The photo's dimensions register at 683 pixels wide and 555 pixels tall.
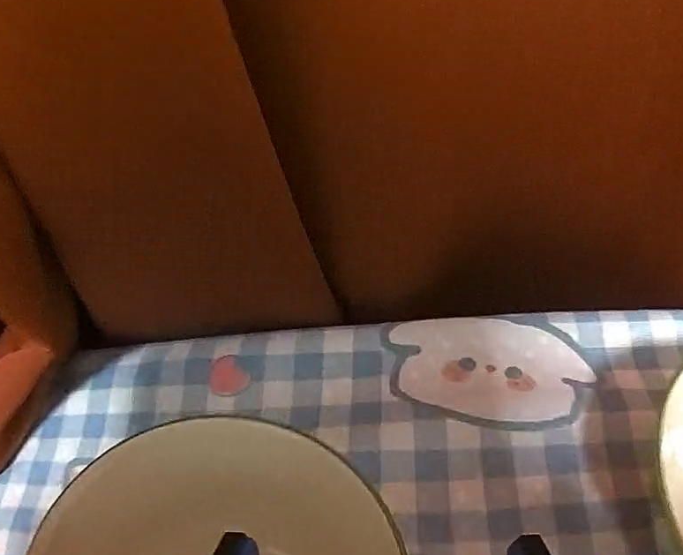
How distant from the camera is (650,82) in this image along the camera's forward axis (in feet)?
0.596

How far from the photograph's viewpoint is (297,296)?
0.906 ft

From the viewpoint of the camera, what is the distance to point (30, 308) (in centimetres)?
21.6

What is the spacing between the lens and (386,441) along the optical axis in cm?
23.6

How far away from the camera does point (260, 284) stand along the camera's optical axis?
26.6cm

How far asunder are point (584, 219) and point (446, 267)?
73mm

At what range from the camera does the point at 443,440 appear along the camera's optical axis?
0.233 meters

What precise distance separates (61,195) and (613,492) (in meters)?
0.264

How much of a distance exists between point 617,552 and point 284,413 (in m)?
0.166

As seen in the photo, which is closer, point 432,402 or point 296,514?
point 296,514

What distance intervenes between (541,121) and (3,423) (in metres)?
0.286

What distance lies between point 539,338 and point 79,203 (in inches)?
8.95

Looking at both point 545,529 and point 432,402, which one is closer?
point 545,529

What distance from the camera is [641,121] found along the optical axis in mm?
196

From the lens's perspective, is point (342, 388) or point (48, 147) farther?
point (342, 388)

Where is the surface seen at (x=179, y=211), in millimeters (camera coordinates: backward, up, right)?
(-220, 30, -67)

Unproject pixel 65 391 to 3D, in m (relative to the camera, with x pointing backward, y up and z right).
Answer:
(-0.285, -0.058, -0.162)

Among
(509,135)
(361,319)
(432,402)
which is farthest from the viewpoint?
(361,319)

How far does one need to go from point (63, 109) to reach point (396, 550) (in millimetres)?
182

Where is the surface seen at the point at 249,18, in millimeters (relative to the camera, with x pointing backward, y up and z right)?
(-173, 91, -32)

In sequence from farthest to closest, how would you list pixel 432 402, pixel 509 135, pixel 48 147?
pixel 432 402, pixel 509 135, pixel 48 147

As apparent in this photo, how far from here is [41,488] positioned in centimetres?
24.0

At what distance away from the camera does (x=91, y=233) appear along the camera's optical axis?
220 mm
